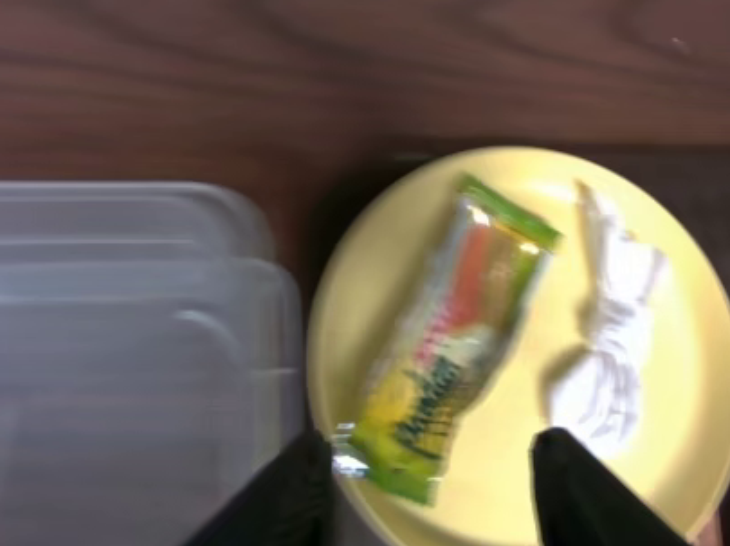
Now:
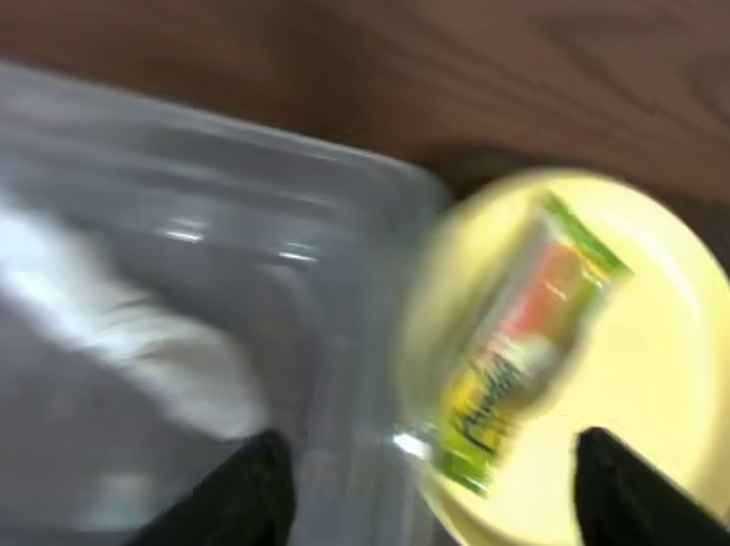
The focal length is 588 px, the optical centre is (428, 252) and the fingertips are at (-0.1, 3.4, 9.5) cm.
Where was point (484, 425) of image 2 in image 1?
[425, 430]
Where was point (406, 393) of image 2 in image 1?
[331, 416]
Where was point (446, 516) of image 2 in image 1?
[393, 535]
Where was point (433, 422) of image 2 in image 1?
[370, 439]
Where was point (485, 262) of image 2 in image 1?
[405, 262]
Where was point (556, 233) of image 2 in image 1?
[478, 215]
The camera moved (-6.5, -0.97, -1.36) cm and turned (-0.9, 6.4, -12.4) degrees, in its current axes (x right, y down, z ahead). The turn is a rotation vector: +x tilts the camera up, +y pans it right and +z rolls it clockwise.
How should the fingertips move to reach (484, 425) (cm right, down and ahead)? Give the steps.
Match in image 1: (425, 430)
Lens distortion: small
With the camera's turn undone = (425, 430) rotated by (0.9, -6.4, 12.4) degrees = (322, 410)
Parallax in x = 322 - 484 = -162 px
Pixels from centre = 322 - 428 = -106 px
Depth = (focal length * move right - pixels from centre * move ahead) / parallax = (588 * (-6.5) - (-106) * (-1.36)) / (-162) = (-3822 - 144.16) / (-162) = -3966.16 / (-162) = 24.5 cm
Right of the camera = (x - centre x) * depth / focal length = (484 - 428) * 24.5 / 588 = 2.3 cm
Down from the camera = (y - centre y) * depth / focal length = (425 - 252) * 24.5 / 588 = 7.2 cm
From the fingertips = (right, down, depth) - fingertips = (2.3, 7.2, 24.5) - (-0.1, 3.4, 9.5) = (2.4, 3.8, 15.0) cm
Would closing now pinch that exact spot? no
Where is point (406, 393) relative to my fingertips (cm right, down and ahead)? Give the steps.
Match in image 1: (331, 416)
Lens distortion: small
With the camera's turn undone = (331, 416) rotated by (0.9, -6.4, 12.4) degrees = (230, 378)
Parallax in x = 230 - 406 = -176 px
Pixels from centre = 230 - 428 = -198 px
Depth = (focal length * move right - pixels from centre * move ahead) / parallax = (588 * (-6.5) - (-198) * (-1.36)) / (-176) = (-3822 - 269.28) / (-176) = -4091.28 / (-176) = 23.2 cm
Right of the camera = (x - centre x) * depth / focal length = (406 - 428) * 23.2 / 588 = -0.9 cm
Down from the camera = (y - centre y) * depth / focal length = (393 - 252) * 23.2 / 588 = 5.6 cm
From the fingertips = (right, down, depth) - fingertips = (-0.9, 5.6, 23.2) - (-0.1, 3.4, 9.5) = (-0.8, 2.2, 13.7) cm
Would closing now pinch that exact spot? no
